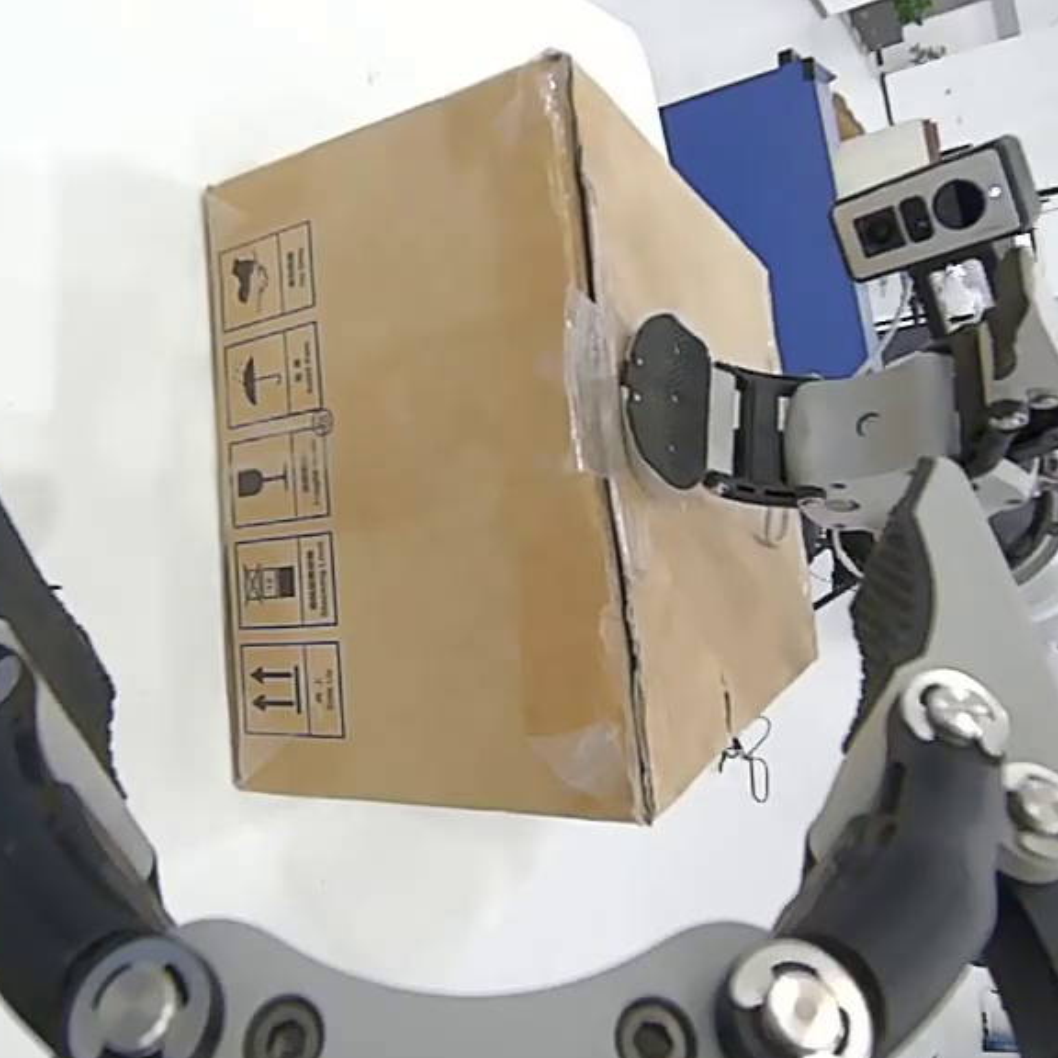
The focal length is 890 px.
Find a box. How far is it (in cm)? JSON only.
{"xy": [430, 467], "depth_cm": 29.6}
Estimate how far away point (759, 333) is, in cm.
47.0
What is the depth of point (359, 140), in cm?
32.0
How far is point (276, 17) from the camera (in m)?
0.412
